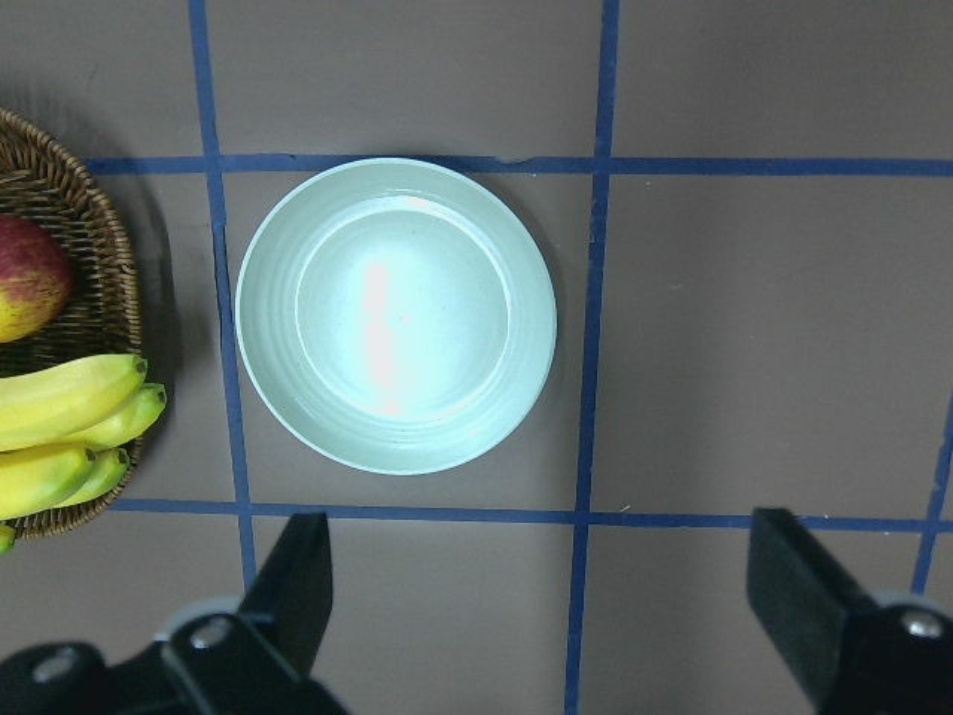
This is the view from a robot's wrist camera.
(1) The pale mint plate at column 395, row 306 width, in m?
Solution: 0.196 metres
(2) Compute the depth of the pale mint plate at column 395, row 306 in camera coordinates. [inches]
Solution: 17.4 inches
